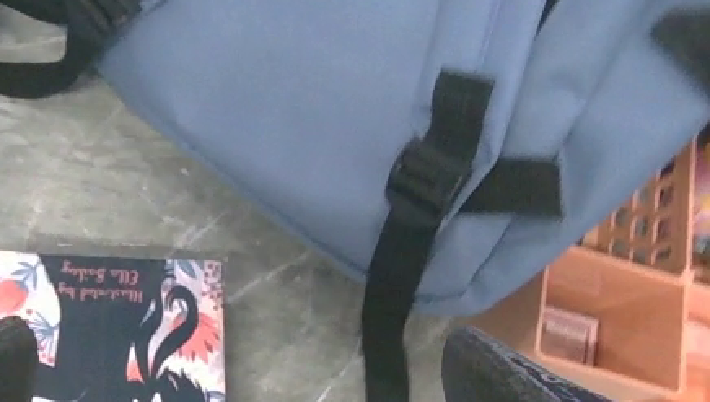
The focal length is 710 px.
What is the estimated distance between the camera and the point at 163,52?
0.353m

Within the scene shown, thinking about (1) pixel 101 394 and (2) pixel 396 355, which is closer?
(1) pixel 101 394

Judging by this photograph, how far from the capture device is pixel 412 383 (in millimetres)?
425

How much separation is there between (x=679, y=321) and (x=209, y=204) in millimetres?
270

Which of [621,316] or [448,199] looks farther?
[621,316]

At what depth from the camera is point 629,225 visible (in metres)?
0.465

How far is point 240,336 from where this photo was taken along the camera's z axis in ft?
1.322

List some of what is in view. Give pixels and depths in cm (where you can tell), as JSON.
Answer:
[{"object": "bag", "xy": [310, 18]}, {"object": "black strap", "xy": [391, 393], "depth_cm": 41.6}]

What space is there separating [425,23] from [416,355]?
8.40 inches

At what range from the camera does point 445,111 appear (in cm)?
29.9

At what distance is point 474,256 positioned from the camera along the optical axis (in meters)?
0.333

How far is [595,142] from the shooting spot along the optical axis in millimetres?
318

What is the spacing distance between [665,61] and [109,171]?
0.295 m

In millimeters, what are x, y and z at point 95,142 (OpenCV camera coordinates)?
(-159, -36, 416)

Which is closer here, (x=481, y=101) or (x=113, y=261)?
(x=481, y=101)

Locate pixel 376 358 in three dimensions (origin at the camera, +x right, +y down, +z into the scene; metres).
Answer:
(0.012, 0.094, 0.419)

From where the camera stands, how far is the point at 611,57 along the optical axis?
0.307 meters

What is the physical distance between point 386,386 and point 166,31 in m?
0.235
